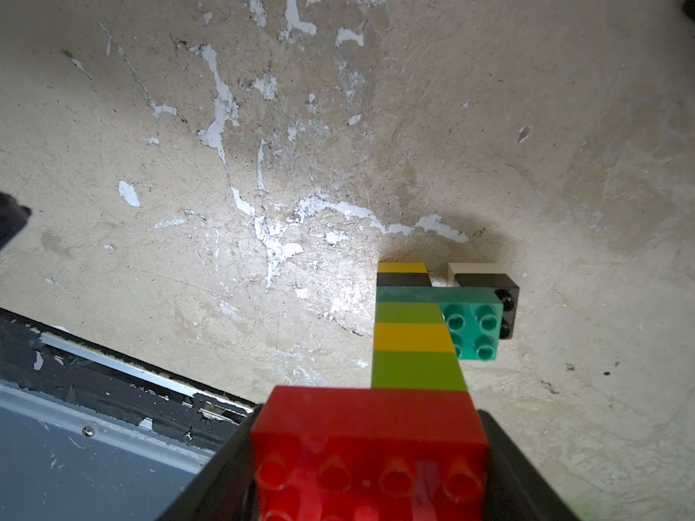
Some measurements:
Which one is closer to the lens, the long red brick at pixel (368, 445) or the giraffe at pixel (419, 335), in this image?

Of the long red brick at pixel (368, 445) and the giraffe at pixel (419, 335), the shallower in depth is the long red brick.

